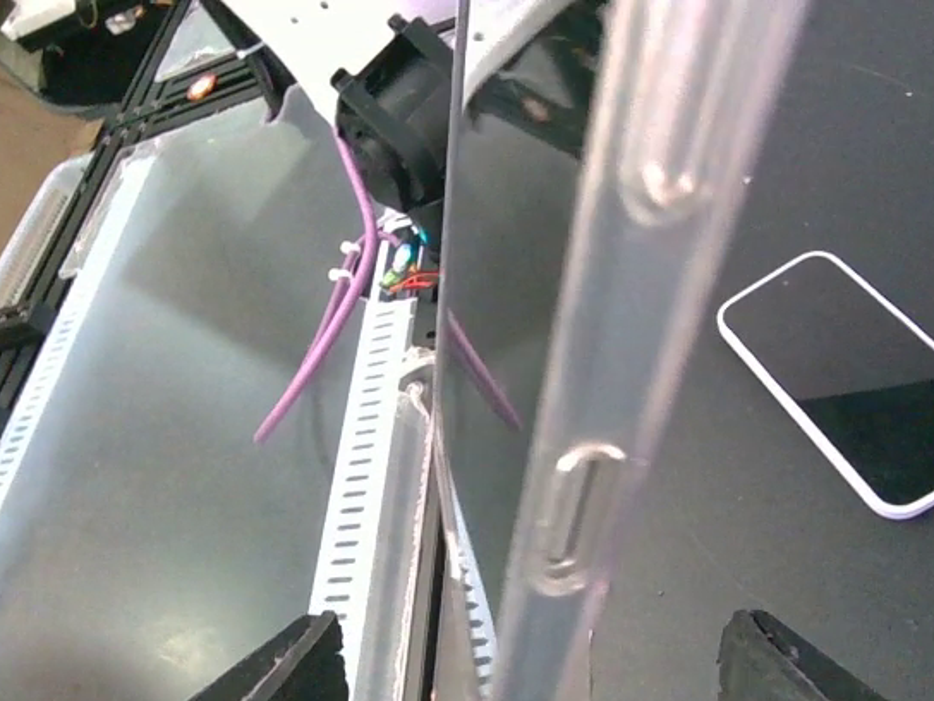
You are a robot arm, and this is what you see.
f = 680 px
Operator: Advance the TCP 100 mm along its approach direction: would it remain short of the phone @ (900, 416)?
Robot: yes
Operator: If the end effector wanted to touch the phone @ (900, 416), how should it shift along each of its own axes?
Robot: right: 182 mm, down: 72 mm and forward: 225 mm
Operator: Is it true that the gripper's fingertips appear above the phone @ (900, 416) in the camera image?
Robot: no
